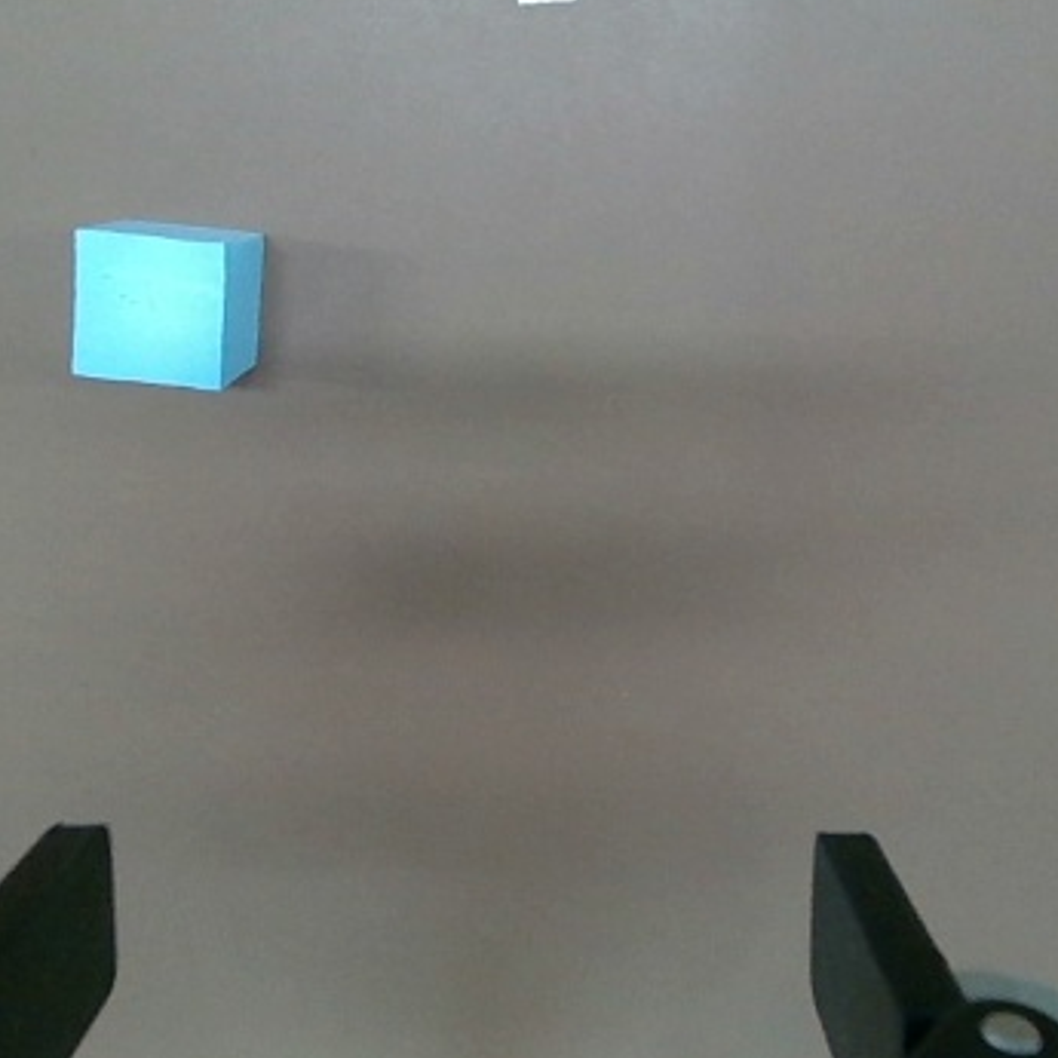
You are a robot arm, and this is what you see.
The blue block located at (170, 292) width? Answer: 7.3cm
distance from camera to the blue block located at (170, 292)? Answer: 47.4cm
